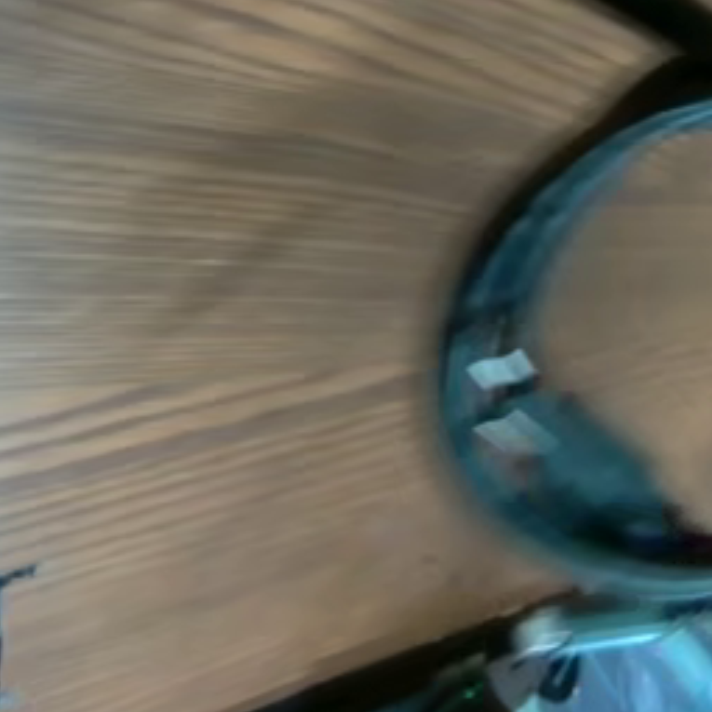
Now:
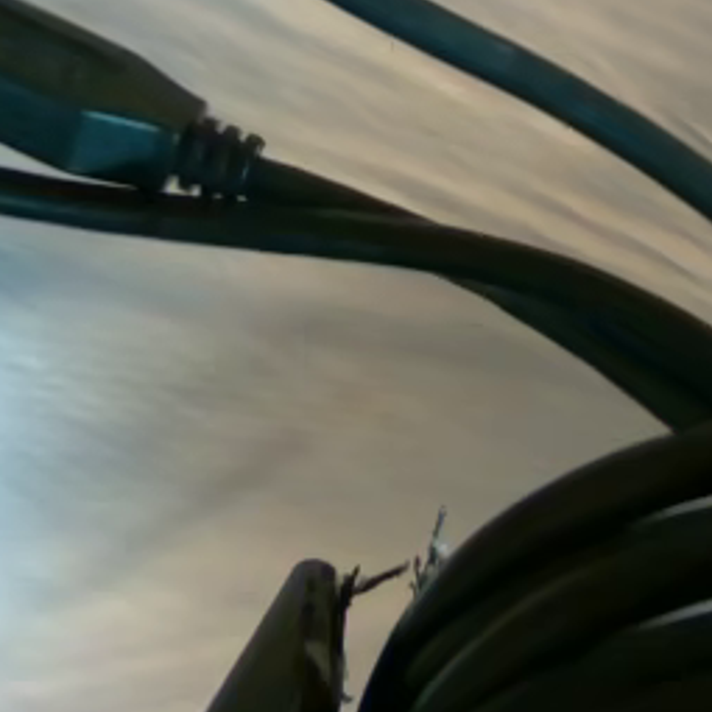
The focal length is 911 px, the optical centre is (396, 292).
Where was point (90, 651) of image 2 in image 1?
[14, 437]
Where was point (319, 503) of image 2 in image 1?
[193, 299]
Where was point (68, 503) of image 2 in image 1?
out of view
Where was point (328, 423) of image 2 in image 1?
[189, 227]
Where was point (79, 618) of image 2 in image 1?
out of view
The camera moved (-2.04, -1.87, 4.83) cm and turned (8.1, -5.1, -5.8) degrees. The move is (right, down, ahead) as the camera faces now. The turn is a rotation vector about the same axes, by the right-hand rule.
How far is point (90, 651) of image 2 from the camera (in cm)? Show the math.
Same point in image 1: (14, 437)
Lens distortion: small
Without the rotation = (14, 437) rotated by (-8.1, 5.1, 5.8) degrees = (77, 530)
Disparity in y = 530 - 651 = -121 px
Pixels from centre = 530 - 292 = 238 px
Depth = (focal length * move down - pixels from centre * move ahead) / disparity = (911 * (-1.87) - 238 * 4.83) / (-121) = (-1703.57 - 1149.54) / (-121) = -2853.11 / (-121) = 23.6 cm
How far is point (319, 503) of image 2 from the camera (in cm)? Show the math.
Same point in image 1: (193, 299)
Lens distortion: small
Without the rotation = (193, 299) rotated by (-8.1, 5.1, 5.8) degrees = (269, 411)
Disparity in y = 411 - 503 = -92 px
Pixels from centre = 411 - 292 = 119 px
Depth = (focal length * move down - pixels from centre * move ahead) / disparity = (911 * (-1.87) - 119 * 4.83) / (-92) = (-1703.57 - 574.77) / (-92) = -2278.34 / (-92) = 24.8 cm
